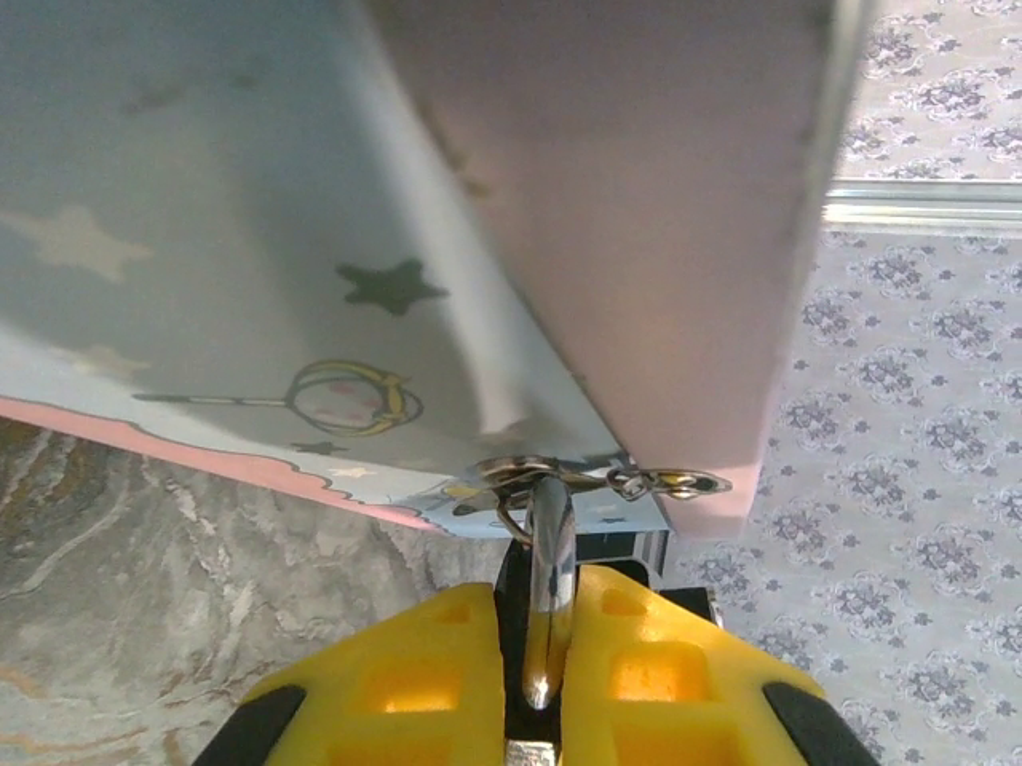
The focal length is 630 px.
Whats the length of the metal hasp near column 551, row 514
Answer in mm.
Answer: 28
